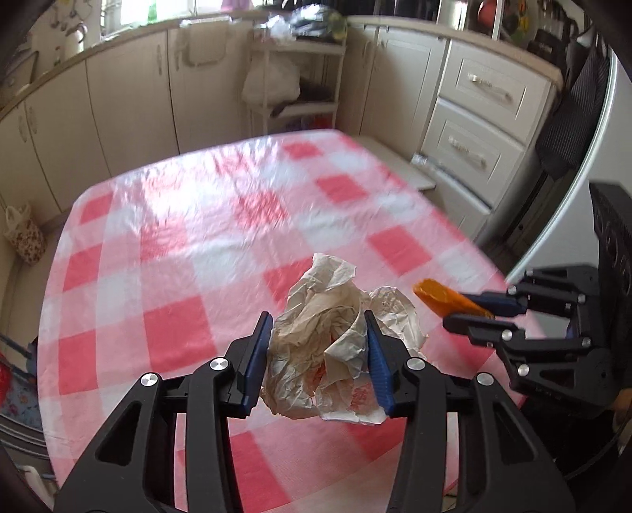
the red-and-white checked table near <178, 245> distance from viewpoint - 21.1 cm
the peel near <439, 296> distance from viewpoint - 14.9 cm
point <486, 360> distance from viewpoint - 15.6 cm
the white bag near <273, 83> distance from viewpoint - 70.6 cm
point <389, 69> distance from viewpoint - 66.9 cm
point <405, 234> distance from viewpoint - 25.1 cm
